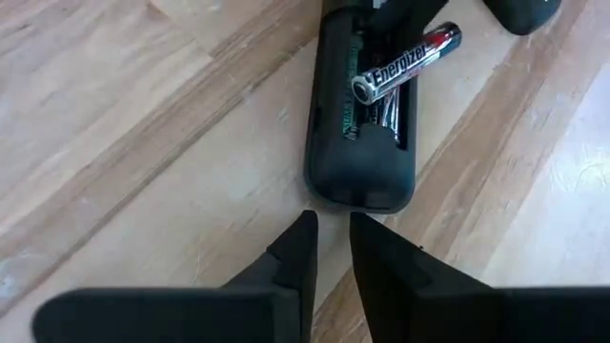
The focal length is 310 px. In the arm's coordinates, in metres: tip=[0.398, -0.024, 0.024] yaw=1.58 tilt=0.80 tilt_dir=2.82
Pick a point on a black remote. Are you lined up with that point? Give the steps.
Black remote: pixel (361, 181)
Spot straight below the gripper: (333, 228)
Error right in the image ≈ 0.004 m
Error up in the image ≈ 0.012 m
Image right, in the arm's axes = (cos(yaw), sin(yaw)) = (cos(1.58), sin(1.58)) = (-0.009, 1.000)
Image up, in the arm's axes = (-sin(yaw), cos(yaw)) = (-1.000, -0.009)
Move = error right × image right + error up × image up = 0.004 × (-0.009, 1.000) + 0.012 × (-1.000, -0.009) = (-0.012, 0.004) m
Goal = tip + move = (0.398, -0.024) + (-0.012, 0.004) = (0.386, -0.020) m
Length of the move = √((-0.012)² + 0.004²) = 0.013 m
Lined up (within 0.02 m)? 0.013 < 0.02, so yes
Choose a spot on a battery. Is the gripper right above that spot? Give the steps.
Battery: pixel (405, 61)
Spot straight below the gripper: (333, 228)
Error right in the image ≈ 0.014 m
Error up in the image ≈ 0.052 m
Image right, in the arm's axes = (cos(yaw), sin(yaw)) = (cos(1.58), sin(1.58)) = (-0.009, 1.000)
Image up, in the arm's axes = (-sin(yaw), cos(yaw)) = (-1.000, -0.009)
Move = error right × image right + error up × image up = 0.014 × (-0.009, 1.000) + 0.052 × (-1.000, -0.009) = (-0.052, 0.014) m
Goal = tip + move = (0.398, -0.024) + (-0.052, 0.014) = (0.346, -0.010) m
Length of the move = √((-0.052)² + 0.014²) = 0.054 m
Lined up (within 0.02 m)? 0.054 ≥ 0.02, so no
